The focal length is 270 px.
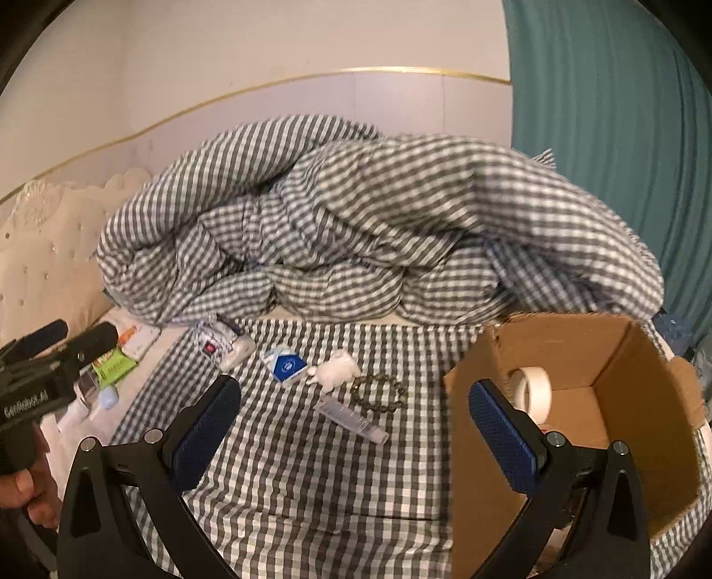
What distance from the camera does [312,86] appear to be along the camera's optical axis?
0.950 meters

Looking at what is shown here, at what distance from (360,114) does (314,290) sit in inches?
37.56

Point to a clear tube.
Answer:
(352,419)

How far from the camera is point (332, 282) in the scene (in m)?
0.509

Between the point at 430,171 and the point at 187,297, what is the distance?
0.524 metres

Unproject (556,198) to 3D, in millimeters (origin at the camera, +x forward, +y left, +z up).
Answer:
(267, -257, 128)

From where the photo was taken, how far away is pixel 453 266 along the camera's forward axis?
1.482 ft

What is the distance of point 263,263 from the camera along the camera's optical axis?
53.8cm

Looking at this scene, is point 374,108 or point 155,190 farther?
point 374,108

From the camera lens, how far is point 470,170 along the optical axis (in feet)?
1.043

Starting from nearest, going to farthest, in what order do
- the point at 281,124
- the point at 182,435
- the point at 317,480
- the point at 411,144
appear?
the point at 182,435 → the point at 317,480 → the point at 411,144 → the point at 281,124

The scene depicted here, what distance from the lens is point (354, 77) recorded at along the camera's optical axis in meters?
0.914

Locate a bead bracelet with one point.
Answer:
[378,392]

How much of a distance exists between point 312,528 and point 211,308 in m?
0.454

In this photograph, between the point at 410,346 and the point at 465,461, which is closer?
the point at 465,461

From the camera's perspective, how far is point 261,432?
339 millimetres

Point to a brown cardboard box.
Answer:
(623, 401)

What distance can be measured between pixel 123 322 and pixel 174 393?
0.384 m

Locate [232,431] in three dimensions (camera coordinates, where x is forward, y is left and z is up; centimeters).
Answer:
(33.8, 18.0, -19.2)

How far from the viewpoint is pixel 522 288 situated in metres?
0.369

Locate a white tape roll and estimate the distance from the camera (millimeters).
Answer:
[532, 394], 255 millimeters
